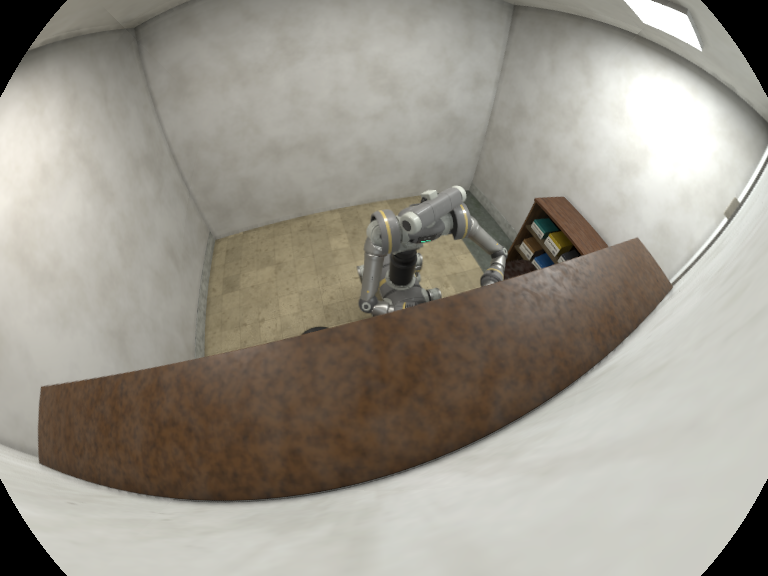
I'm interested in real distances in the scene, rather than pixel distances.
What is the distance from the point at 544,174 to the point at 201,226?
361.2 centimetres

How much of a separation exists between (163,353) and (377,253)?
5.312ft

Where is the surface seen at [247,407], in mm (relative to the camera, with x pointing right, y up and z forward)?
(-160, -140, 252)

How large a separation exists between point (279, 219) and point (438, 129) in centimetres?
208.9

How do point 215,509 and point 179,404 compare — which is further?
point 179,404

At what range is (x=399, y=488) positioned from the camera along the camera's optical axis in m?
0.15

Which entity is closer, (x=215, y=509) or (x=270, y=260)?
(x=215, y=509)

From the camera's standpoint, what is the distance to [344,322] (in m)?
2.13

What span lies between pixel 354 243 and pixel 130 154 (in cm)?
226.6

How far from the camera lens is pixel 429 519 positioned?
0.249 ft

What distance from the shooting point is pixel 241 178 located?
2.19 m

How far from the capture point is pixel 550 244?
6.003 ft

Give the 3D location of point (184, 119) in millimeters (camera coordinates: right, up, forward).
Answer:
(-1766, 1492, 1448)

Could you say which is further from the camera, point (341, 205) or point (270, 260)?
point (341, 205)

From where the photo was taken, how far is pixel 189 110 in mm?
1410

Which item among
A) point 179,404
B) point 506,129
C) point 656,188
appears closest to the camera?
point 179,404

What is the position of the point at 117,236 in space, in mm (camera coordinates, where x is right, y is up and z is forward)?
(-1638, 317, 955)

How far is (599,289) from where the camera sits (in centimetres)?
37.2

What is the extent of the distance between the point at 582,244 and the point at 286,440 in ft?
6.86

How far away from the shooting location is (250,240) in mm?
2641

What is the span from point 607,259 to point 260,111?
8.364ft

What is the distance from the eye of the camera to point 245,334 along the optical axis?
6.587 ft

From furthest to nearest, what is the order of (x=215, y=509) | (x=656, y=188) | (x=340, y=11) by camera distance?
1. (x=340, y=11)
2. (x=656, y=188)
3. (x=215, y=509)
